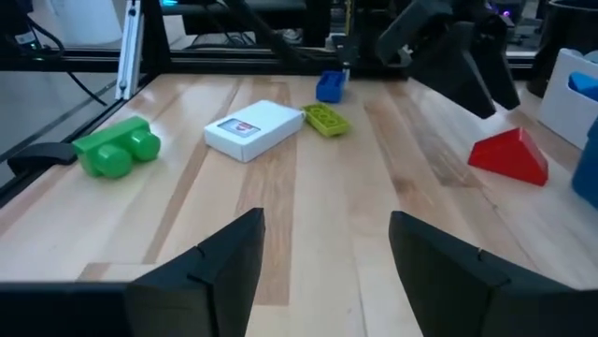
The gripper lines up with the blue brick at x=331, y=83 by moving to the right.
The blue brick at x=331, y=83, compared to the green brick at x=123, y=144, appears on the right side in the image.
Camera depth of the blue brick at x=331, y=83 relative to the green brick at x=123, y=144: farther.
